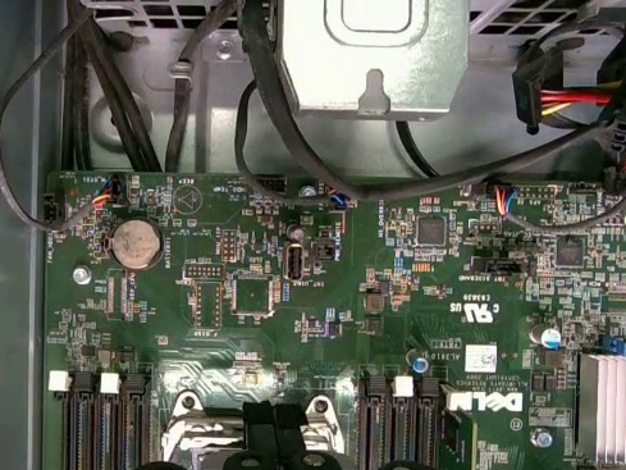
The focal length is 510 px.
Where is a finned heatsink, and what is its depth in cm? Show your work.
Location: (613, 405)
Edges: (614, 356), (614, 464)
Size in the image = 464 - 356 = 108 px
Actual size ≈ 4.4 cm
Distance from the camera = focal length * actual size / size in the image = 510 * 4.4 / 108 = 20.8 cm
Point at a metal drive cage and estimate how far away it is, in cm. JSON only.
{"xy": [377, 9], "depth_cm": 13.0}
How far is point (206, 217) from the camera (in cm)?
21.3
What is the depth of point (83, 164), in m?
0.225
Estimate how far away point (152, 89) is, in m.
0.230
